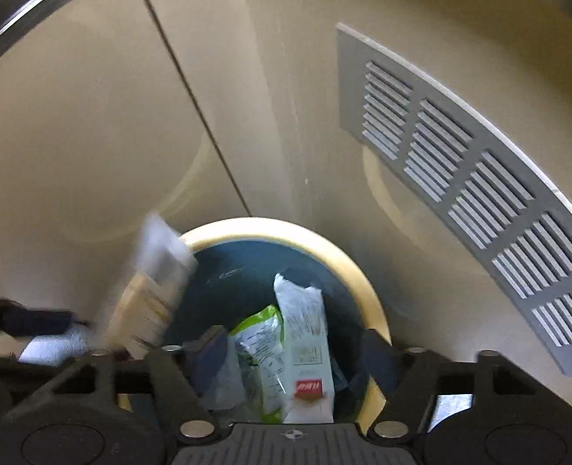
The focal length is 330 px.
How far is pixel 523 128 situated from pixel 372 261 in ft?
0.916

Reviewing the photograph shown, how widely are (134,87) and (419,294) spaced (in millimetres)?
316

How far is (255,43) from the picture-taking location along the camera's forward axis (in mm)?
253

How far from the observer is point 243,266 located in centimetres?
39.7

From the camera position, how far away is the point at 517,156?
0.113m

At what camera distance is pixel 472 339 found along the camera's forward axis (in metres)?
0.247

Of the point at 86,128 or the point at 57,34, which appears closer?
the point at 57,34

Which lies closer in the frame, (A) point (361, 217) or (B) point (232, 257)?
(A) point (361, 217)

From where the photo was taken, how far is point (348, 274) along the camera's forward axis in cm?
30.3

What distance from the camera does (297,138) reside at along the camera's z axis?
0.335m

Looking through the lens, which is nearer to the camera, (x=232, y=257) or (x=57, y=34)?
(x=57, y=34)

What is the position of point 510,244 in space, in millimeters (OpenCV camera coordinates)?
(120, 4, 147)

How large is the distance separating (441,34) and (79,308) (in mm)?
432

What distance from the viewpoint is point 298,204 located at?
18.55 inches

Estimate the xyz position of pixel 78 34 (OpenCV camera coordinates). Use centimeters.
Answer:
(-13.7, -13.4, 15.7)

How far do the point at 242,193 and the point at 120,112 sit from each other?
19.6 centimetres

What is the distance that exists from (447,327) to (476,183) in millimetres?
192

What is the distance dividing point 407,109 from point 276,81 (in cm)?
16.0

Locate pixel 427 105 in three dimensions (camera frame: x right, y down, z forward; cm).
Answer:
(7.1, -6.6, 14.8)

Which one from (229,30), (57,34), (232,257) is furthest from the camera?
(232,257)

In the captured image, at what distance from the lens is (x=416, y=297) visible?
0.317 metres

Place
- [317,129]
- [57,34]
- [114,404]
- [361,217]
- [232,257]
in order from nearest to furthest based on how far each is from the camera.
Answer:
1. [114,404]
2. [57,34]
3. [317,129]
4. [361,217]
5. [232,257]

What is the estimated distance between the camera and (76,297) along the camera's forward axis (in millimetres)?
327
